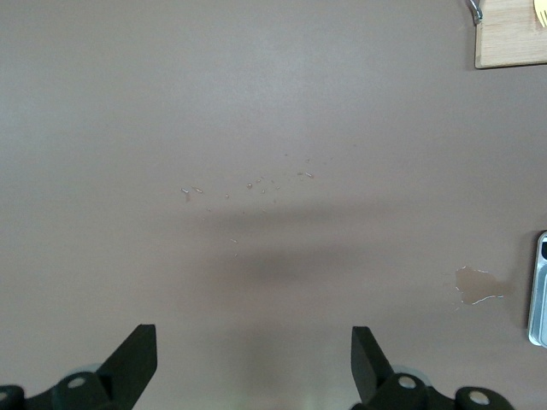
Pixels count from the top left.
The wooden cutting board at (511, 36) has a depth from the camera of 47.0 cm.
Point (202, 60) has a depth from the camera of 49.9 cm.
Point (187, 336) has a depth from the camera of 59.9 cm.
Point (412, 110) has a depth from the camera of 50.2 cm.
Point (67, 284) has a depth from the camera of 58.7 cm.
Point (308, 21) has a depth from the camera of 48.2 cm.
